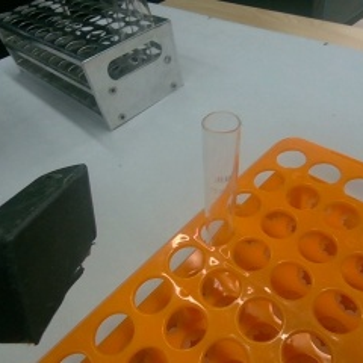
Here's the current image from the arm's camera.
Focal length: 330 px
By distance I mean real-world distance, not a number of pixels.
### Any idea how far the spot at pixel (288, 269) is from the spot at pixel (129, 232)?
13.0 cm

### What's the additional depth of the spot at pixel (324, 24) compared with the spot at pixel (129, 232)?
21.6 cm

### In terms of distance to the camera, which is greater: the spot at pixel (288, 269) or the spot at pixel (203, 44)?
The spot at pixel (203, 44)

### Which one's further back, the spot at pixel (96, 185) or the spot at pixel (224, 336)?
The spot at pixel (96, 185)

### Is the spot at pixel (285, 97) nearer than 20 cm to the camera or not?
No

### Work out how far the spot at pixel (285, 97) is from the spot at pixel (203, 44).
17.1 cm

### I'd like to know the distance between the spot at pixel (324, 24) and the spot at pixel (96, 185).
40.4 cm

